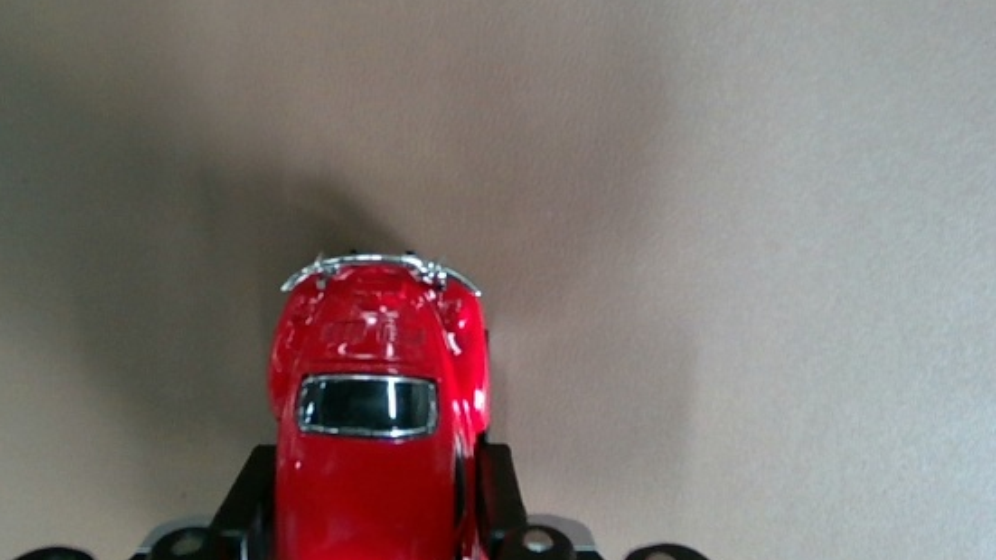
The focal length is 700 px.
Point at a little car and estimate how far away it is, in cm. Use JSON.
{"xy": [378, 367], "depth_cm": 12.8}
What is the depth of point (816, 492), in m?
0.15
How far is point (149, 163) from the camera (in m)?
0.16
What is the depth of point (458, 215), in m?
0.15
